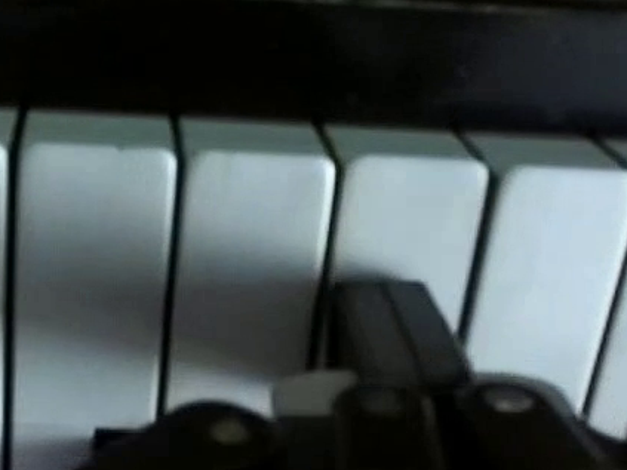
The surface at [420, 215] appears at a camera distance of 167 millimeters.
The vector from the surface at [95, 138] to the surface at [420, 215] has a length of 50 millimeters.
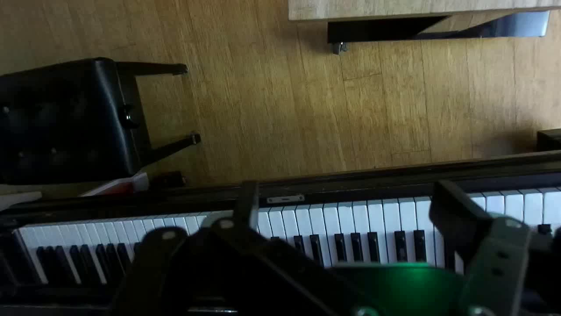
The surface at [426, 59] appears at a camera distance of 1094 millimeters.
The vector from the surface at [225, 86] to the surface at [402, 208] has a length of 972 millimeters.
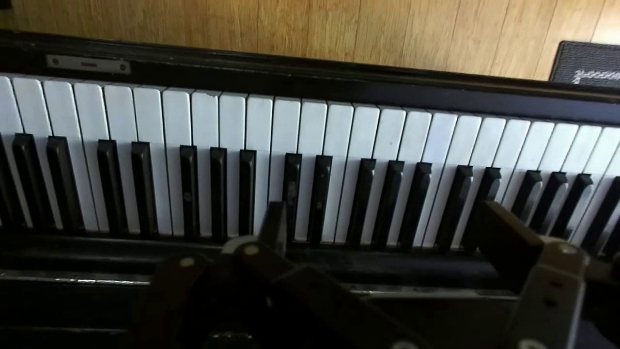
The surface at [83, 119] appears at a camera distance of 304 millimeters.
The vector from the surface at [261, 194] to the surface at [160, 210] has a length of 100 millimeters.
